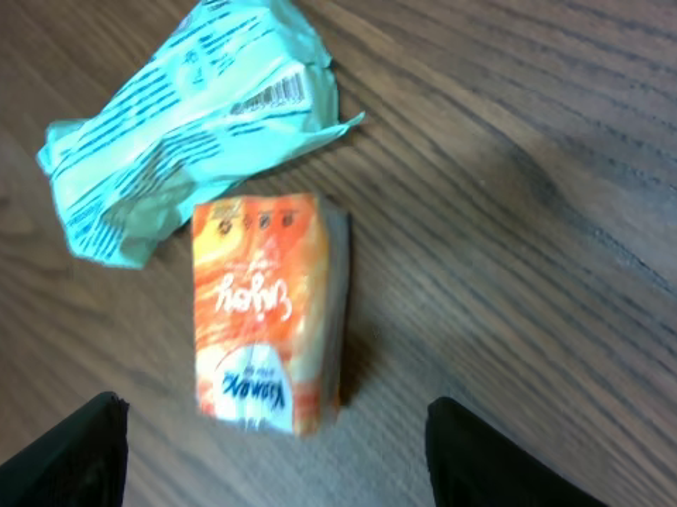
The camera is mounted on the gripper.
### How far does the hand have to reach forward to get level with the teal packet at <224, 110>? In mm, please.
Around 83 mm to go.

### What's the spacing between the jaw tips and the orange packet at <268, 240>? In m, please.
The orange packet at <268, 240> is 0.064 m away.

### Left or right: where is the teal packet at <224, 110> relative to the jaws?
The answer is left.

